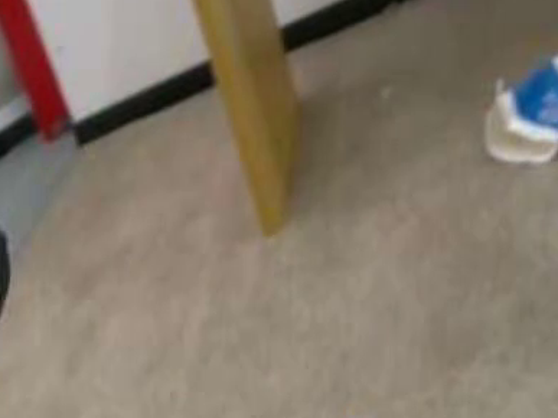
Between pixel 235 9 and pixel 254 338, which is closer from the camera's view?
pixel 254 338

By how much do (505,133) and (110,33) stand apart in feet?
3.204

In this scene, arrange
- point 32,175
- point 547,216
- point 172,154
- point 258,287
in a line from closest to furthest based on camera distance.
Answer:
point 547,216
point 258,287
point 172,154
point 32,175

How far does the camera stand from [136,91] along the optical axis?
1593mm

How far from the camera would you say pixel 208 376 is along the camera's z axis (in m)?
0.807

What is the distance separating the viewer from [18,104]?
186.2 centimetres

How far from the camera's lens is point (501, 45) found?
3.737ft

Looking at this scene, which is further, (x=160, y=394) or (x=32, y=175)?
(x=32, y=175)

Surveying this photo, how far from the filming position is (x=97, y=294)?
1.068 meters

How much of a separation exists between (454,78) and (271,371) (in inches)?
20.80

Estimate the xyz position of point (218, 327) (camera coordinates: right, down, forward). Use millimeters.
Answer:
(-79, 114, 873)

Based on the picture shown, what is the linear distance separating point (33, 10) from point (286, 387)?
110.6 cm

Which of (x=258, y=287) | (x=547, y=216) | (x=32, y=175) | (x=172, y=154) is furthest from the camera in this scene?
(x=32, y=175)

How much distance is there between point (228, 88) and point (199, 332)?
0.813 feet

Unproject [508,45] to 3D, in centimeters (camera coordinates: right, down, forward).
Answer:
(35.9, -19.3, 112.8)

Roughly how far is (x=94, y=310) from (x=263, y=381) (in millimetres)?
379

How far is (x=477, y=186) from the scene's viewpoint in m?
0.877

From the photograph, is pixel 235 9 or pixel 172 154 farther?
pixel 172 154

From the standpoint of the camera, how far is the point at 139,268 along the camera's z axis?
1076 millimetres

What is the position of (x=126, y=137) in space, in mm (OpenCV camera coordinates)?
(-348, -120, 1550)

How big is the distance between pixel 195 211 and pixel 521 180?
20.49 inches

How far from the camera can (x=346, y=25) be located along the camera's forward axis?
4.898 ft

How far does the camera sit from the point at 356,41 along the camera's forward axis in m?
1.416
